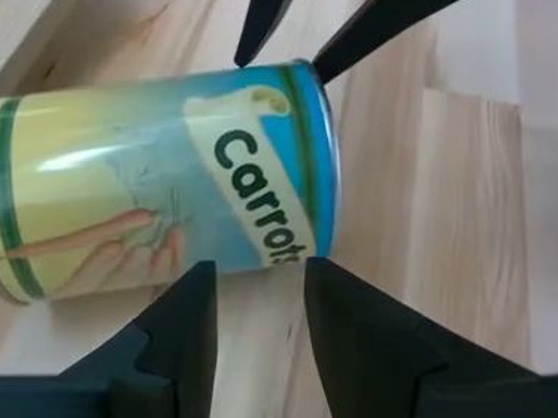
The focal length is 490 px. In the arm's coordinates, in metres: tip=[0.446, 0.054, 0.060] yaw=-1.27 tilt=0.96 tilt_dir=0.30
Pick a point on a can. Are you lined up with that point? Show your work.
Can: pixel (158, 182)
Where the gripper would land, going straight down: (245, 362)
Offset right in the image ≈ -0.025 m
Offset up in the image ≈ 0.029 m
Image right, in the arm's axes = (cos(yaw), sin(yaw)) = (cos(-1.27), sin(-1.27)) = (0.296, -0.955)
Image up, in the arm's axes = (-sin(yaw), cos(yaw)) = (0.955, 0.296)
Move = offset right × image right + offset up × image up = -0.025 × (0.296, -0.955) + 0.029 × (0.955, 0.296) = (0.020, 0.032) m
New position = tip + move = (0.446, 0.054) + (0.020, 0.032) = (0.466, 0.086) m
Distance to move = √(0.020² + 0.032²) = 0.038 m
Lined up (within 0.02 m)? 0.038 ≥ 0.02, so no
